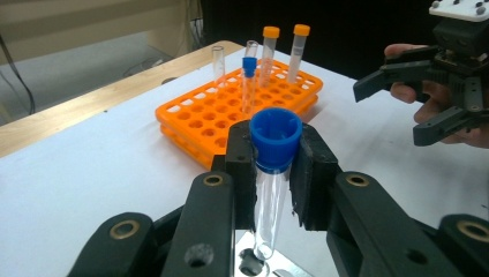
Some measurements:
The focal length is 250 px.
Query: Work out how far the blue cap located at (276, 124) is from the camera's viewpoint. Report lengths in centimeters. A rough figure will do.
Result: Approximately 10 cm.
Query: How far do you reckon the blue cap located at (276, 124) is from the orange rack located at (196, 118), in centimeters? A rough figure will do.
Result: Approximately 22 cm.
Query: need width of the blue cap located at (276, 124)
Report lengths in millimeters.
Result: Approximately 17 mm.
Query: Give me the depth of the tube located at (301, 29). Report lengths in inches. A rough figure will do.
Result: Approximately 14 in.
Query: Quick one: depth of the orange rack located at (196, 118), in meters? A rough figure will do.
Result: Approximately 0.31 m.
